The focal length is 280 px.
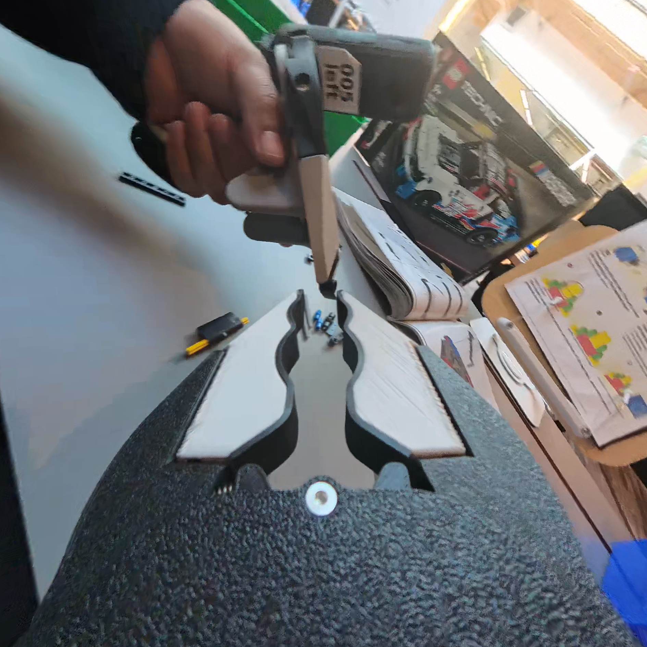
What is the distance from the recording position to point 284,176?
0.155 metres

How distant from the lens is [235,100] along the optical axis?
0.158 m

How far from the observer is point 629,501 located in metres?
2.944

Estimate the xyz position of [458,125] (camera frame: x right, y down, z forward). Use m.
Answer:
(0.268, -0.394, 0.548)

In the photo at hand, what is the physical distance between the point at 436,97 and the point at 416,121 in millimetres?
53

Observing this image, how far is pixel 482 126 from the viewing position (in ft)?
1.706

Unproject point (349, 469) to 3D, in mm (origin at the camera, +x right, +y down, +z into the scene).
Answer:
(20, 113, 216)

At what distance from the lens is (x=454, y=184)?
565mm

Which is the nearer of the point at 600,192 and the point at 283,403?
the point at 283,403

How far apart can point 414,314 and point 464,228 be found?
31.3 centimetres

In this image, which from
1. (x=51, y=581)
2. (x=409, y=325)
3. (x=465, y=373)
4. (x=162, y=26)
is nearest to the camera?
(x=51, y=581)

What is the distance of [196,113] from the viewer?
16.0 cm

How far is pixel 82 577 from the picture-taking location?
4.5 cm

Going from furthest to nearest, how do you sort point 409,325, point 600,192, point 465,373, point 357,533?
point 600,192, point 465,373, point 409,325, point 357,533

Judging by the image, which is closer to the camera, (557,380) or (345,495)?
(345,495)

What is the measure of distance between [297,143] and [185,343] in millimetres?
139

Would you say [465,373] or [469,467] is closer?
[469,467]

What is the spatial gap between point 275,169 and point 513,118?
56.2 cm

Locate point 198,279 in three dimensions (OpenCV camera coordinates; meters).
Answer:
(-0.098, -0.034, 0.215)

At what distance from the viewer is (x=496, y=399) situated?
1.527 feet

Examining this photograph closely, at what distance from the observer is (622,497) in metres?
2.877

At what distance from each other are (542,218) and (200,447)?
60.9 centimetres

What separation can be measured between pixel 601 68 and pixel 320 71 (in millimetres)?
7661
